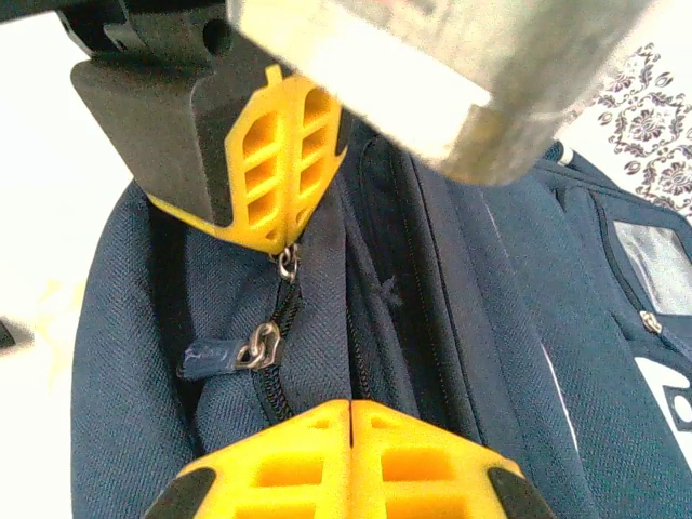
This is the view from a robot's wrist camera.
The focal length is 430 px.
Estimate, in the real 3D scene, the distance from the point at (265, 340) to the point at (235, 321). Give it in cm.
approx 2.5 centimetres
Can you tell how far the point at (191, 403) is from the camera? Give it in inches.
4.7 inches, roughly.
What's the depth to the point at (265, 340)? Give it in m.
It's about 0.112 metres away.
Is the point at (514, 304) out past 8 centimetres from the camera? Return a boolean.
true
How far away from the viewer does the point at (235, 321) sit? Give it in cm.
It's 13.3 centimetres away.
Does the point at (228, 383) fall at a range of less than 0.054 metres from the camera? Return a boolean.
false
